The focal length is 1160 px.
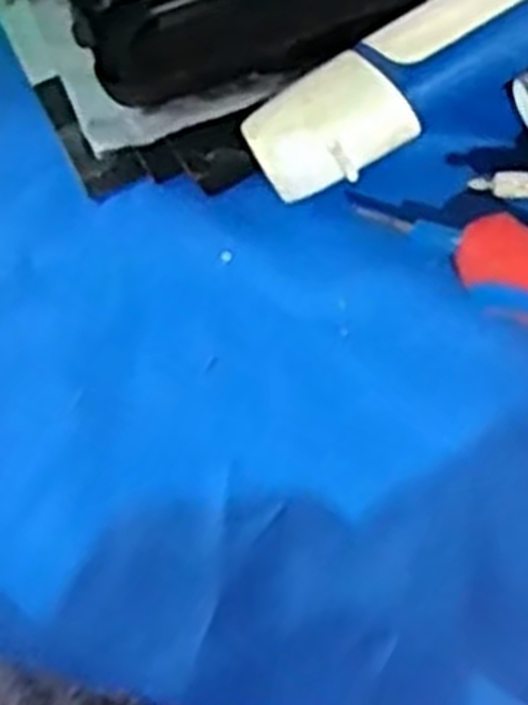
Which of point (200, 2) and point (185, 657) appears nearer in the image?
point (185, 657)

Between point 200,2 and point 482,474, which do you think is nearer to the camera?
point 482,474

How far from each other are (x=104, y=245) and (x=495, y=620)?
16.4 centimetres

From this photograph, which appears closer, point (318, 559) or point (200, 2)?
point (318, 559)

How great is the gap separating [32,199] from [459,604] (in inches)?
7.17

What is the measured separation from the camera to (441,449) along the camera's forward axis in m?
0.343

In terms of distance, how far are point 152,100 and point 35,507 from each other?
12.8 cm

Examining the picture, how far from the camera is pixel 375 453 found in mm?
345

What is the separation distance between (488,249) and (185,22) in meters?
0.131

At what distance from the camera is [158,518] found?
341 mm

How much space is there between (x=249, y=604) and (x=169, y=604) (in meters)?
0.022

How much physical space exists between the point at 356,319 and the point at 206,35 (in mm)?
109

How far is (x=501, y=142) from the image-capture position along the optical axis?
36.7 centimetres

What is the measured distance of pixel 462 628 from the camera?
0.326m

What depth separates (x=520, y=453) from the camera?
340 mm

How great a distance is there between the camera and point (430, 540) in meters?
0.335

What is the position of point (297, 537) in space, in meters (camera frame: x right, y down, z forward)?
(0.010, 0.053, 0.338)

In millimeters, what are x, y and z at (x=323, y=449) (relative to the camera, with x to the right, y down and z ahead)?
(18, 29, 346)

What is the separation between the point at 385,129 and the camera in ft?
1.130

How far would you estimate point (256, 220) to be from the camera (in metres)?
0.365

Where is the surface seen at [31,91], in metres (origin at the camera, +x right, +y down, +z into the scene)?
(-0.076, -0.086, 0.387)
